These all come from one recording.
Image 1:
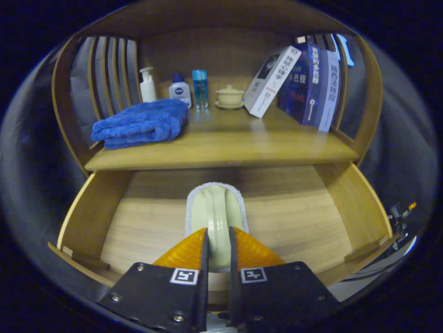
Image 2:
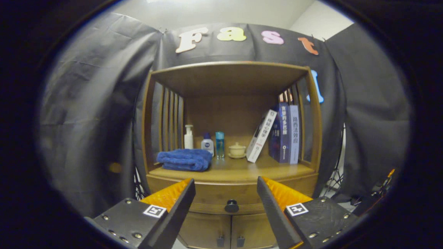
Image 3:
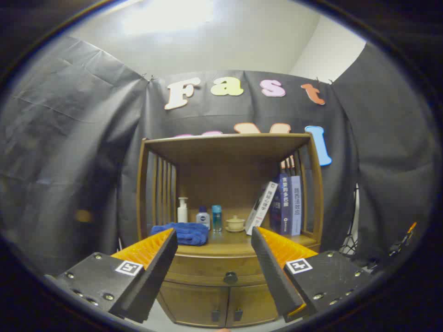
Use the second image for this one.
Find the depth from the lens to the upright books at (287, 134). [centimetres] Close to 43.9 centimetres.
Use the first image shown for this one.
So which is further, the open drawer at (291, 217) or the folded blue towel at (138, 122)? Probably the open drawer.
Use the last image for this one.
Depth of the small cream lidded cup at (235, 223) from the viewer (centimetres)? 59.1 centimetres from the camera.
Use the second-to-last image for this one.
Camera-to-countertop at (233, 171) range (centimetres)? It's roughly 38.3 centimetres from the lens.
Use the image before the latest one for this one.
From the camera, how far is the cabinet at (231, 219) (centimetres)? The camera is 27.3 centimetres from the cabinet at (231, 219).
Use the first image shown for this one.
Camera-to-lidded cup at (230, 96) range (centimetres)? Around 36.2 centimetres.
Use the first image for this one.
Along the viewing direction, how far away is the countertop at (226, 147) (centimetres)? 22.8 centimetres.
